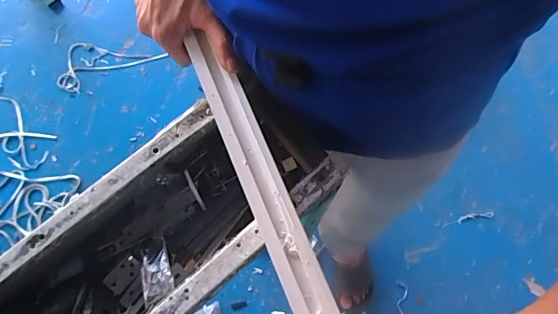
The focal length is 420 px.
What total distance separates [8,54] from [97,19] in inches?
12.60

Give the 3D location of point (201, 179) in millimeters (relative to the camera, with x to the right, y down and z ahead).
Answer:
(-89, 26, 472)

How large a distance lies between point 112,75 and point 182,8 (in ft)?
3.59

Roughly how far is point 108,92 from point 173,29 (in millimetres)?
1078

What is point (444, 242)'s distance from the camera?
4.118 feet

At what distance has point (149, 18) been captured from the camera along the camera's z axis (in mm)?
440

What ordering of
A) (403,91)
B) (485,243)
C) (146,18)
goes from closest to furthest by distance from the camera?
(403,91)
(146,18)
(485,243)

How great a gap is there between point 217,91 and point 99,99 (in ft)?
3.67

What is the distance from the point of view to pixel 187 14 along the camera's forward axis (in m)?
0.43

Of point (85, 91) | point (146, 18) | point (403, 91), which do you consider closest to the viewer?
point (403, 91)

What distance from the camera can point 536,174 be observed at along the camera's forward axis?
1.32 meters

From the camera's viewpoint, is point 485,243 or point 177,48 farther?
point 485,243

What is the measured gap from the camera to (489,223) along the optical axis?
49.59 inches

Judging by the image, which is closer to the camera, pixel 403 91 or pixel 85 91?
pixel 403 91

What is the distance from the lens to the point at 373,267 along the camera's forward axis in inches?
47.81

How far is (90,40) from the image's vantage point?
1.45 metres

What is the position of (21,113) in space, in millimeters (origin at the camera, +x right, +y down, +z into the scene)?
(-846, -142, 1367)

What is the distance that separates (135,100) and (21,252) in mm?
1051

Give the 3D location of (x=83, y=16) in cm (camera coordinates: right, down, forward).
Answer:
(-68.2, -48.8, 147.2)

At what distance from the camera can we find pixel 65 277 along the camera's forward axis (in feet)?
1.47

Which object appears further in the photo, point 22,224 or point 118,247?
point 22,224

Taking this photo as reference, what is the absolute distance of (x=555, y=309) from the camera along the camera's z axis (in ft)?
0.81

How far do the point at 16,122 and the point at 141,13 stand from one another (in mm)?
1159
